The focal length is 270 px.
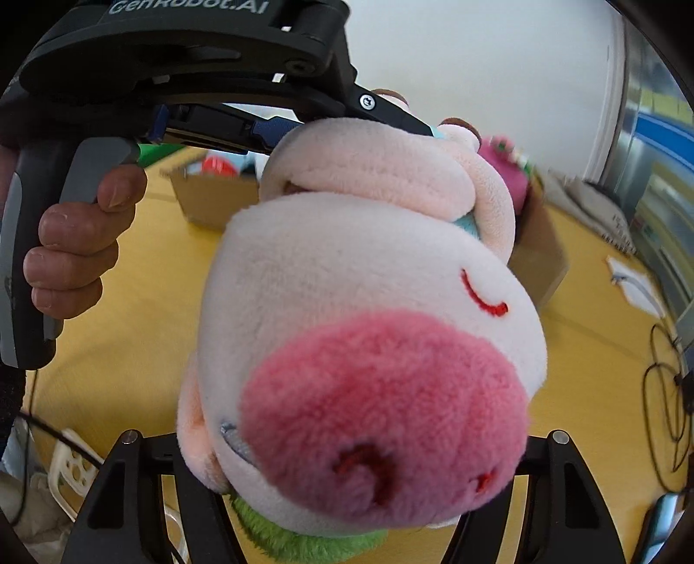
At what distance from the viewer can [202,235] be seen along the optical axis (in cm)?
32.5

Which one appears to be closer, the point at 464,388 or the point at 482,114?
the point at 464,388

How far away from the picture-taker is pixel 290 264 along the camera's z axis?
0.051 m

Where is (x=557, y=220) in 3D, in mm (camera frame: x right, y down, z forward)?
(450, -168, 411)

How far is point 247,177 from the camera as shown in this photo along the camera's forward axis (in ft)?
0.753

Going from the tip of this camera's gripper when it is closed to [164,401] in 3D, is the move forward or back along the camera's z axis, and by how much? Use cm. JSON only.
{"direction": "forward", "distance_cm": 4.3}

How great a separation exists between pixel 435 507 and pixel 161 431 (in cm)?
20.6

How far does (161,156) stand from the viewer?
88.2 cm

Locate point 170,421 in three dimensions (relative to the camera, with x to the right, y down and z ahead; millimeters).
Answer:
(-135, 95, 161)

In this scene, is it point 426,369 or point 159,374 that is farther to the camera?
point 159,374

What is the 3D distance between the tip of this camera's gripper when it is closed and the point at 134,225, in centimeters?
47.9

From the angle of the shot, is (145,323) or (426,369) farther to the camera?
(145,323)

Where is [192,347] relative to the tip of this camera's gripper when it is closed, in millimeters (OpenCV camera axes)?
(-135, 5, 79)

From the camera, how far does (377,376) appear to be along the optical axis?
0.044 m

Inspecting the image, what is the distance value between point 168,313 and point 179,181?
0.184 m

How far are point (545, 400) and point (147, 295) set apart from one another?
423 millimetres

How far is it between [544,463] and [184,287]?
32.4 centimetres

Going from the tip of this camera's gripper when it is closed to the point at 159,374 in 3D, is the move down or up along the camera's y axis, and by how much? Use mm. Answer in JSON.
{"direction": "down", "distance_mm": 28}

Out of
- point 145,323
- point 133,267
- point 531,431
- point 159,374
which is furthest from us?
point 133,267

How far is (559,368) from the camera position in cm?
19.5

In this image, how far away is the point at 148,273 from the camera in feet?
0.901

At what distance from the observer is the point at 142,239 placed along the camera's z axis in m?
0.329

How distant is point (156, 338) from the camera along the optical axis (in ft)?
0.697

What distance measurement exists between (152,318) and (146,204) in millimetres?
356

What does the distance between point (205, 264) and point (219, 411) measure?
0.903ft

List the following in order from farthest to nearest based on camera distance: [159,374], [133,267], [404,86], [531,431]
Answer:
1. [404,86]
2. [133,267]
3. [159,374]
4. [531,431]

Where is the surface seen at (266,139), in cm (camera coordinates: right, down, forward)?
(-3.3, -7.0, 9.7)
